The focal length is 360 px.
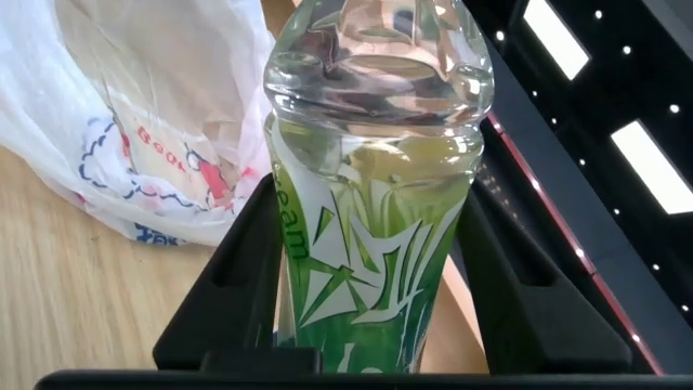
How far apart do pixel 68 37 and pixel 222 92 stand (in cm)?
16.3

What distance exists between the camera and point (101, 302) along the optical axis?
0.196 m

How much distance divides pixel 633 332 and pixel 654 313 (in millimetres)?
215

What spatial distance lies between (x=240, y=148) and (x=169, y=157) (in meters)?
0.095

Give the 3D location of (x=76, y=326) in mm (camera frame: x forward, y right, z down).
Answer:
(178, -137, 66)

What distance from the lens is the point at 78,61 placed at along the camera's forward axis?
0.275 meters

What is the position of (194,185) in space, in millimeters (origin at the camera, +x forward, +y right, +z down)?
(339, -146, -10)

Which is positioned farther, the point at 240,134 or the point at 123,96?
the point at 240,134

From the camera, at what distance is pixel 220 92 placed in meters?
0.424

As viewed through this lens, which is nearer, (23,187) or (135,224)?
(23,187)

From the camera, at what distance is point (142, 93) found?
1.105 ft

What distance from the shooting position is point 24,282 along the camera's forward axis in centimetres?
16.7

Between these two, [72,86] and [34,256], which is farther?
[72,86]

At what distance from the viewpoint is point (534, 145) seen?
217.6 cm

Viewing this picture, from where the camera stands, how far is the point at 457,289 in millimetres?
390

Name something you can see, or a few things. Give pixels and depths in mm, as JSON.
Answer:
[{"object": "shopping bag", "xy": [97, 119], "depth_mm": 219}]

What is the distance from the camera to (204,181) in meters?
0.360

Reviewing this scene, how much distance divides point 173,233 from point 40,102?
0.103m
